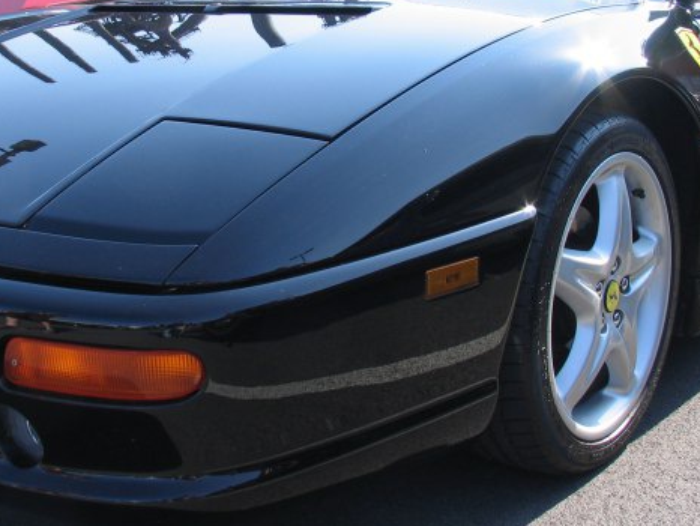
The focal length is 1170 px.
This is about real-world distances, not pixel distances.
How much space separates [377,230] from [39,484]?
622 mm

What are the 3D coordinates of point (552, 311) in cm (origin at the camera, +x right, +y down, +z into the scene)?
(38, 9, 223)

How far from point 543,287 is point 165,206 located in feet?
2.30

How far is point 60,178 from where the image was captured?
187 cm

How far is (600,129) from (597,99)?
6 cm

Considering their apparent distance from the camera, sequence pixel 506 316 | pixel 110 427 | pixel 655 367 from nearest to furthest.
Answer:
pixel 110 427
pixel 506 316
pixel 655 367

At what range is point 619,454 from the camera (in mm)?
2455

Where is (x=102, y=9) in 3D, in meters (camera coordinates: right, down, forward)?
(-0.60, -0.62, 2.79)

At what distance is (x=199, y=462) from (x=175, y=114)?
0.63 metres

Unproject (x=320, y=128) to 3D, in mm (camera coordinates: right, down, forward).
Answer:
(-48, -219, 1893)

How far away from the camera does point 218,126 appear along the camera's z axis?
6.39ft

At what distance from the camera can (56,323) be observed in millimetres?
1643

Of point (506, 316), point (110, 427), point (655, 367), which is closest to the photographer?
point (110, 427)

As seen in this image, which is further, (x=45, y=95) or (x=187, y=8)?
(x=187, y=8)

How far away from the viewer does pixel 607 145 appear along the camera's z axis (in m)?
2.23

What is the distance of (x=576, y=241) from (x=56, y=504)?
1.12 metres

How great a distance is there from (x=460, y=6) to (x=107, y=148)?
2.93ft

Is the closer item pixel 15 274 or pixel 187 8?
pixel 15 274

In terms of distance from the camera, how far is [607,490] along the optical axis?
91.7 inches

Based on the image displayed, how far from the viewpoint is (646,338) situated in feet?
8.23

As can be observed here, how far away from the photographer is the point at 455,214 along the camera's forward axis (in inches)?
74.3

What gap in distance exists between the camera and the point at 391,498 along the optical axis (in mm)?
2283

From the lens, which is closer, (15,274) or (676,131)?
(15,274)
